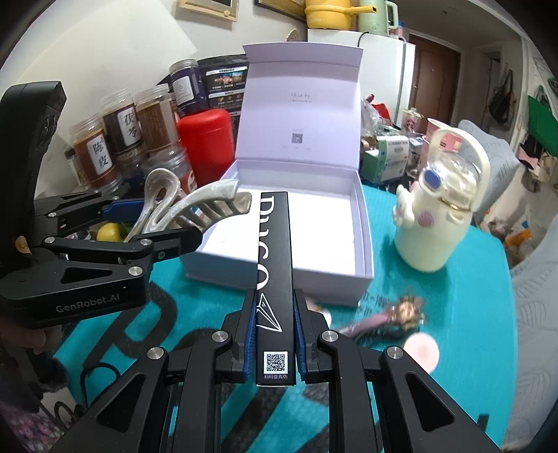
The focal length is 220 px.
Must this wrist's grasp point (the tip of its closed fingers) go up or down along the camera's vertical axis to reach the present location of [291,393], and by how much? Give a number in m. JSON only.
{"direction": "down", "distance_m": 0.113}

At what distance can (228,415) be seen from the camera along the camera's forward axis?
14.8 centimetres

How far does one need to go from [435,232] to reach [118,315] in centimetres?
41.0

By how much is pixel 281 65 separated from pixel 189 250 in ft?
1.308

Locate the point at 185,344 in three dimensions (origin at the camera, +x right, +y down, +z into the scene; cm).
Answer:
(-9.9, 11.8, 20.0)

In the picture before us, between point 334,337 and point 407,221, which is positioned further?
point 407,221

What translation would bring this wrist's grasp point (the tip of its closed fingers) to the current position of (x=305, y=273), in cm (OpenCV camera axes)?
(2.9, -0.1, 7.7)

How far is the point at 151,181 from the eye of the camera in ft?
0.481

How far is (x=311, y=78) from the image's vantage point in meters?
0.317

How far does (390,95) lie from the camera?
0.709 m

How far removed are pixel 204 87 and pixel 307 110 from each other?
214 millimetres

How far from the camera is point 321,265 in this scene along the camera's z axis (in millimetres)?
270

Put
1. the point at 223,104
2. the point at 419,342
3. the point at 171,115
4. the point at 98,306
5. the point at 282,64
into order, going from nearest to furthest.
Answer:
the point at 98,306 < the point at 419,342 < the point at 171,115 < the point at 282,64 < the point at 223,104

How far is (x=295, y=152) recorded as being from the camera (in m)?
0.349

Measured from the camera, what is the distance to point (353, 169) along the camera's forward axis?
33.6 centimetres

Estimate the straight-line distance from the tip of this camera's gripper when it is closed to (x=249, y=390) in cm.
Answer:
12.1

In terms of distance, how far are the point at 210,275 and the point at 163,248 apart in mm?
139

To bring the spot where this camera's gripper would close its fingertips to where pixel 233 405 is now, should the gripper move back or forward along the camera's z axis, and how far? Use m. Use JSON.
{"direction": "forward", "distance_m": 0.027}

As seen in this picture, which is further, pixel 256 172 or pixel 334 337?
pixel 256 172

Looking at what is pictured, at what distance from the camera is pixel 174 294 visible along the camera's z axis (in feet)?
0.803

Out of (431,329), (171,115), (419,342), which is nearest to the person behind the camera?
(419,342)

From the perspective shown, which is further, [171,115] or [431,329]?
[171,115]

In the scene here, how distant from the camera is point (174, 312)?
227 mm

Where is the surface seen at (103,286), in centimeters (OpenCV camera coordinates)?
(-7.1, 2.0, 6.6)

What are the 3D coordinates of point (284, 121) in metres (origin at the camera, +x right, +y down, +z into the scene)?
(0.016, -0.207, 0.342)

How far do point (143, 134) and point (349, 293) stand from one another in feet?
1.202

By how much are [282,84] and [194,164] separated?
0.223 metres
